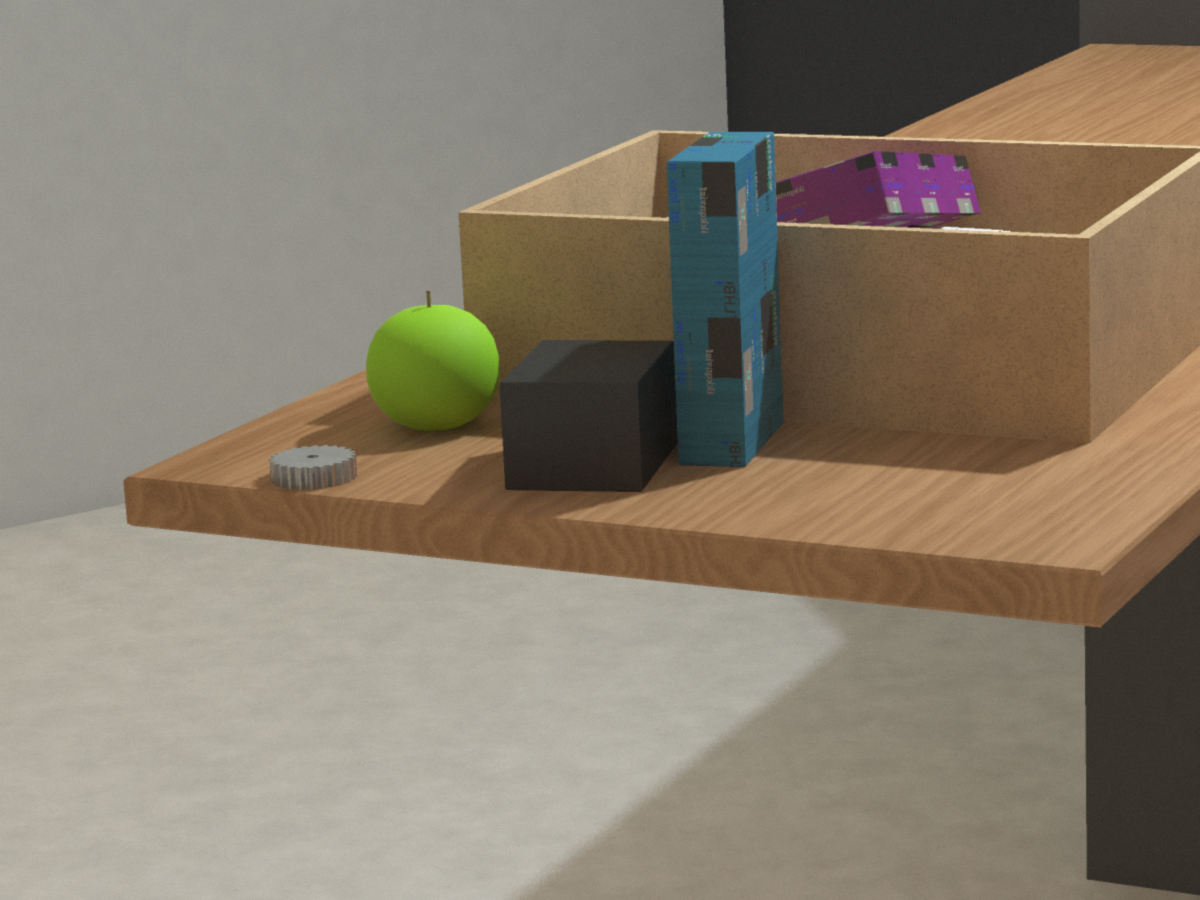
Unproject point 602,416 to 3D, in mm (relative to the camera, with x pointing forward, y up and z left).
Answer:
(1816, 19, -1)

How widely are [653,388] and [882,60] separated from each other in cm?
370.5

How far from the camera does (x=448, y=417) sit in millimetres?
1951

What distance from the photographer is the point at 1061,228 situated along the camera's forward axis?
2.162m

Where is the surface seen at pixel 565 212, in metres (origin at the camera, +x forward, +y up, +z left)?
(2.135, 0.155, 0.023)

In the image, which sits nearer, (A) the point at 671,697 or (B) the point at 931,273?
(B) the point at 931,273

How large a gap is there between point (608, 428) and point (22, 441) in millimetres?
3537

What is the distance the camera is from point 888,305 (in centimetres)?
191.1

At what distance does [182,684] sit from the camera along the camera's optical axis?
4.452 metres

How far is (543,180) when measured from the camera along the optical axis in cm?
210.6

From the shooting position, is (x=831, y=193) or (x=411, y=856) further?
(x=411, y=856)

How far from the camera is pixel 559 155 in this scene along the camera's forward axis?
18.686 ft

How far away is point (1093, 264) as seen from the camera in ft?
6.107

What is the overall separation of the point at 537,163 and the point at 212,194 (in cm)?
62.9

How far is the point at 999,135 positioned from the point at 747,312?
42.86 inches

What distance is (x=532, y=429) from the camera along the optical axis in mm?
1827

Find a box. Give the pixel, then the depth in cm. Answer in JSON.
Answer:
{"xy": [725, 297], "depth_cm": 184.0}

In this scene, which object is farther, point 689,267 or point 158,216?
point 158,216
